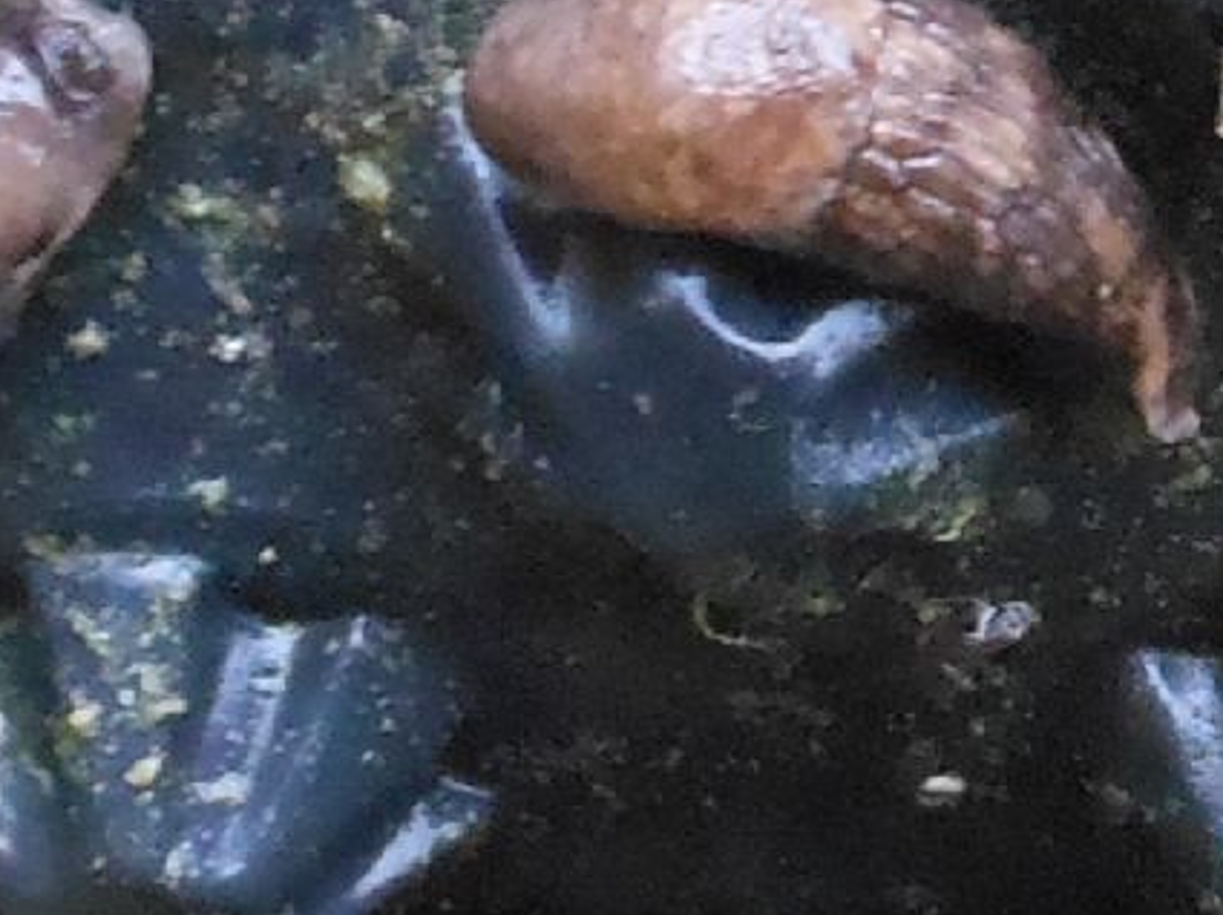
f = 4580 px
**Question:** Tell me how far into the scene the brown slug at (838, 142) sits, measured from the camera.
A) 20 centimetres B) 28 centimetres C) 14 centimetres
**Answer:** C

